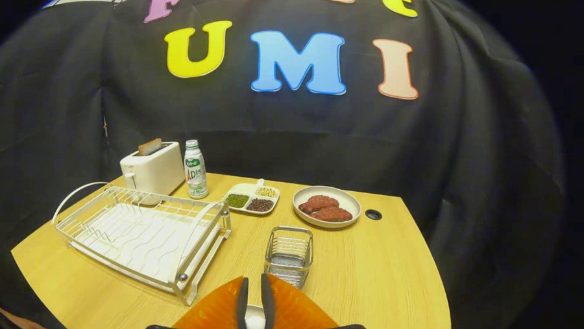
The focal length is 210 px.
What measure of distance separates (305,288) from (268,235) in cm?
18.3

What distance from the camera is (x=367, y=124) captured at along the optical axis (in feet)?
2.44

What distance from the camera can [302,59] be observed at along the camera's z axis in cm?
67.9

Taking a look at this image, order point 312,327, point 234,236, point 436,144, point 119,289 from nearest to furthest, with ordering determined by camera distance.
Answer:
point 312,327, point 119,289, point 234,236, point 436,144

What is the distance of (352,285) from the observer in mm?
327

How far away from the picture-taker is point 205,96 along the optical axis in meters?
0.73

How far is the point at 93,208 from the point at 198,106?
1.883 ft

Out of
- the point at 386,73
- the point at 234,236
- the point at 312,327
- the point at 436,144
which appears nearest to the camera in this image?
the point at 312,327

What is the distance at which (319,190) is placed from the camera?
0.68 m

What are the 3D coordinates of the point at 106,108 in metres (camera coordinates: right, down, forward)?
(-0.895, -0.375, 0.727)

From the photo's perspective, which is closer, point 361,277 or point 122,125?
point 361,277

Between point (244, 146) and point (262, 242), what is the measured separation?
46.7 centimetres

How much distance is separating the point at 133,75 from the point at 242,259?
0.97 metres

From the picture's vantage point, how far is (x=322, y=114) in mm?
743

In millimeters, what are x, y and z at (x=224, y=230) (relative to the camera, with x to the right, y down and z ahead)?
(-154, 174, 452)

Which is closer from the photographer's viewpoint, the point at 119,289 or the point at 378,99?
the point at 119,289

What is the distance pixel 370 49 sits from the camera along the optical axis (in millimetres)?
644

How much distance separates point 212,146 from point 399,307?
83.3cm

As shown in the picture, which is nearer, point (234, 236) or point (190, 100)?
point (234, 236)

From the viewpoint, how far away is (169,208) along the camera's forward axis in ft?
1.68

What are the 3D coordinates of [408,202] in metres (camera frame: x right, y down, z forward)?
(0.519, 0.167, 0.823)

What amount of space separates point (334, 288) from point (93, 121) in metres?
1.21

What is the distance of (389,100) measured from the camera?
704 mm
